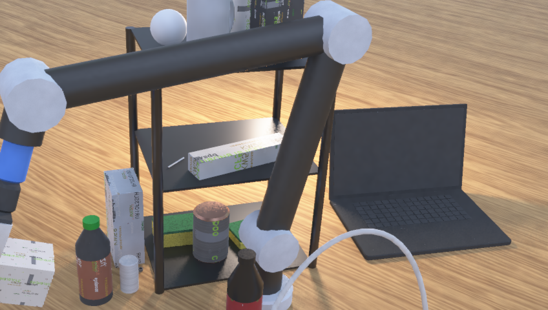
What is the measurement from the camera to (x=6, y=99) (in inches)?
36.37

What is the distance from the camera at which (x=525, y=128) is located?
2135 millimetres

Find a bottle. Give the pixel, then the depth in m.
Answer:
(94,263), 1.215 m

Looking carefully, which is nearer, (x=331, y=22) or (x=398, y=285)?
(x=331, y=22)

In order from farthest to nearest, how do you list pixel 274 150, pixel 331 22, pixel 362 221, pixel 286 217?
pixel 362 221 > pixel 274 150 > pixel 286 217 > pixel 331 22

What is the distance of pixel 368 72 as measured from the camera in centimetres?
250.2

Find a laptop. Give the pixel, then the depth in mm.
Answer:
(406,181), 1682 mm

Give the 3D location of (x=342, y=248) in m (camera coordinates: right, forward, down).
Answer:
(0.150, 1.477, 0.206)

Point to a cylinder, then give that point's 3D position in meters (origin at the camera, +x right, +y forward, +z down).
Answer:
[128,274], at (-0.275, 1.274, 0.226)

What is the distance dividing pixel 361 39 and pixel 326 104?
0.403ft

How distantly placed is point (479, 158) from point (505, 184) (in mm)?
148

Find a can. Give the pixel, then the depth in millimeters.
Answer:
(210, 232), 1350 millimeters

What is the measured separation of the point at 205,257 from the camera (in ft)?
4.53

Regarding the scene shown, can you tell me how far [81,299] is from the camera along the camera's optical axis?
126.6 cm

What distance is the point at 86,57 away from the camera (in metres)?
2.45

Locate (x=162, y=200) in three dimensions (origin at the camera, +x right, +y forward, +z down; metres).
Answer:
(-0.201, 1.210, 0.082)

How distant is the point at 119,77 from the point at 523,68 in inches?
81.98

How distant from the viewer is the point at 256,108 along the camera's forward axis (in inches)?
84.17

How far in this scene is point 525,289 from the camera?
1390 millimetres

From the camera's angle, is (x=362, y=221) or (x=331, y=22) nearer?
(x=331, y=22)

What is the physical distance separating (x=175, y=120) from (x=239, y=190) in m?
0.44
